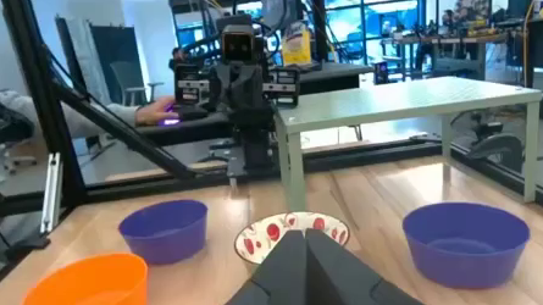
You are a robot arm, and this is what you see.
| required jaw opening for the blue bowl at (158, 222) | 97 mm. |
